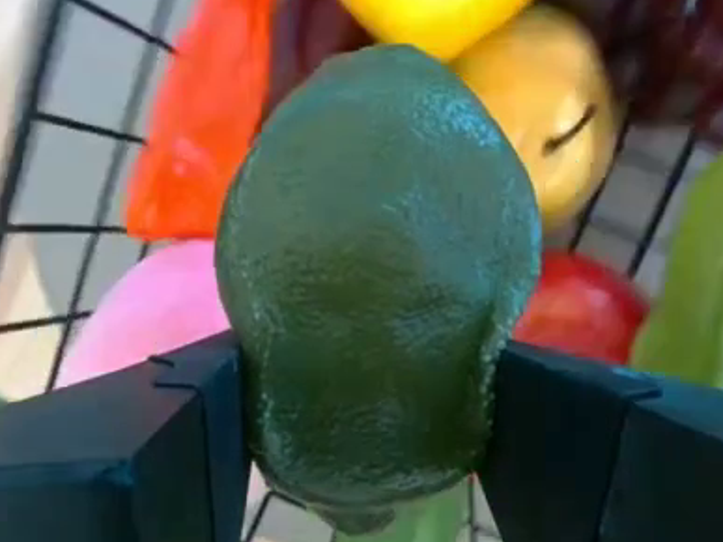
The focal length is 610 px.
(1) Work out how long the green lime-like fruit located at [378, 240] is. Use centimetres. Roughly is fine. Number only.
Solution: 7
(2) Quick check: width of the green lime-like fruit located at [378, 240]? Use centimetres. Roughly is fine. Number only.
Solution: 5
